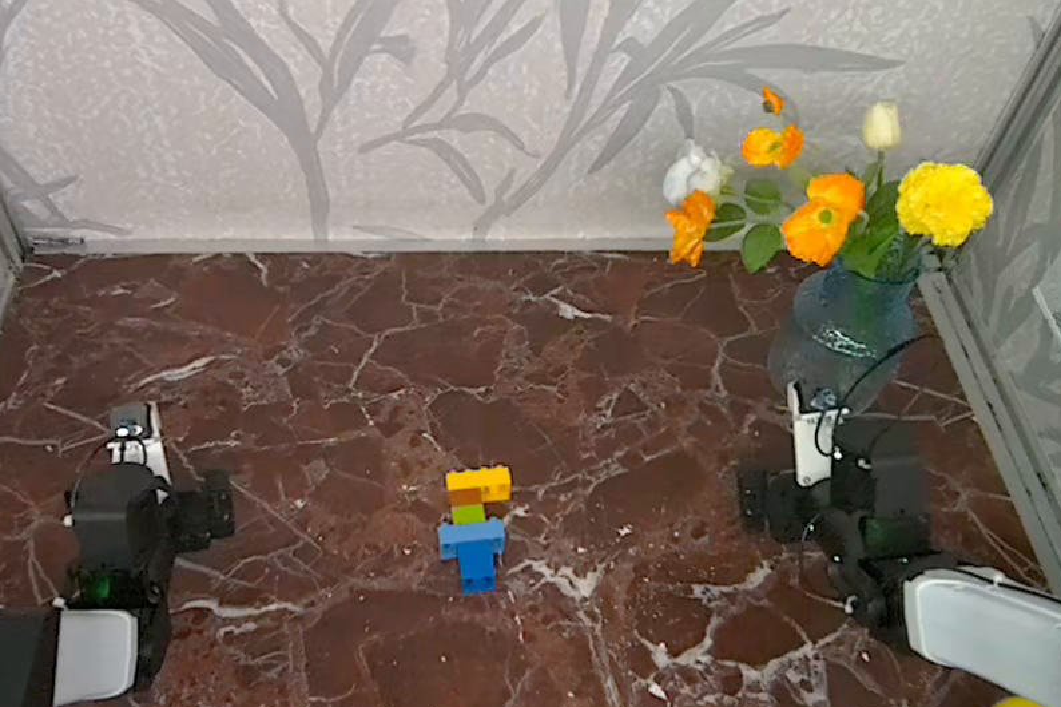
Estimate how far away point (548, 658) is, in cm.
90.3
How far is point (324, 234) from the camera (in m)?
1.27
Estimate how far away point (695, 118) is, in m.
1.14
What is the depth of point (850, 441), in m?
0.73
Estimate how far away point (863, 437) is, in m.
0.74
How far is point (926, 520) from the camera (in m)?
0.72
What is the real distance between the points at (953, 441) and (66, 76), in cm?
104.4
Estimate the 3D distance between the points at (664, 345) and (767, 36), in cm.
35.6
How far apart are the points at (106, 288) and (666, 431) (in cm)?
68.1
